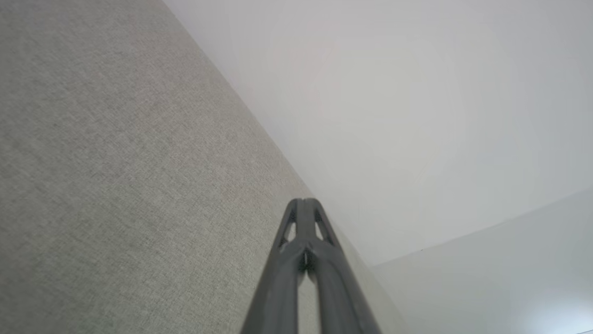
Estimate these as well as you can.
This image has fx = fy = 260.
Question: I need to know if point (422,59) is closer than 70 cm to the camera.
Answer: Yes.

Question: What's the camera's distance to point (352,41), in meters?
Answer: About 0.497 m.

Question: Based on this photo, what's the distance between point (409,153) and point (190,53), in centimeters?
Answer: About 50.5 cm.

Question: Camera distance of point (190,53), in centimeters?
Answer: About 35.0 cm.

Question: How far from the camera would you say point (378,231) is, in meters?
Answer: About 0.793 m.

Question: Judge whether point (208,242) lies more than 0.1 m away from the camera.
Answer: Yes.

